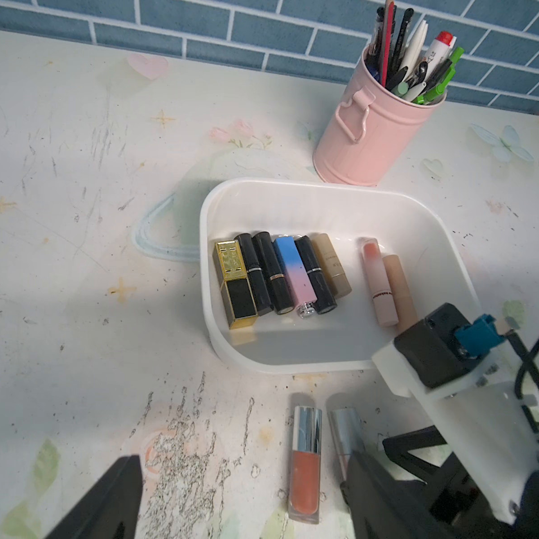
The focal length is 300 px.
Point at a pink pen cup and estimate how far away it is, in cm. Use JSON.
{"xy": [374, 124], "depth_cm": 30.7}
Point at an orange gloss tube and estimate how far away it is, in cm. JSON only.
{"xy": [308, 416], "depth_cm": 25.8}
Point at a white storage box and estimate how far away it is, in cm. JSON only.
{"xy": [335, 341], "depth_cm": 29.7}
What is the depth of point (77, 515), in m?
0.068
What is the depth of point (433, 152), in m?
0.463
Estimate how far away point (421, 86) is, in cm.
26.9
